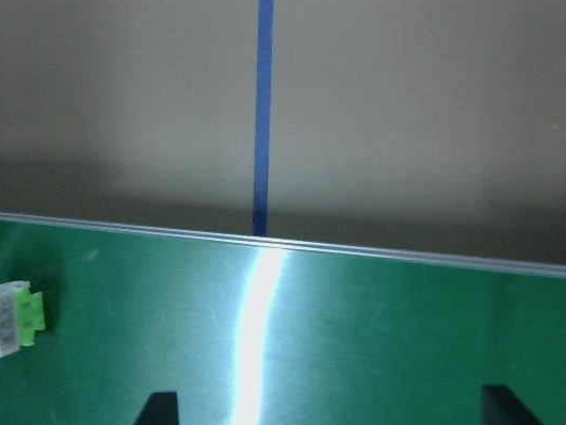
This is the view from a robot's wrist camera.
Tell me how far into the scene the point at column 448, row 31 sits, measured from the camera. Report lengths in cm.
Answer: Close to 27.8cm.
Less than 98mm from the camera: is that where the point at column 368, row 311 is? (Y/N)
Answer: N
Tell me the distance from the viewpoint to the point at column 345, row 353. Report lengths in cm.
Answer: Looks like 25.1cm.
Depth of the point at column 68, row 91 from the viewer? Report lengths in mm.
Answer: 367mm, roughly.
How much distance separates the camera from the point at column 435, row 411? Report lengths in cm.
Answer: 23.8cm.
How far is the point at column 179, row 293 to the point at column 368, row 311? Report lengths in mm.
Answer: approx 107mm
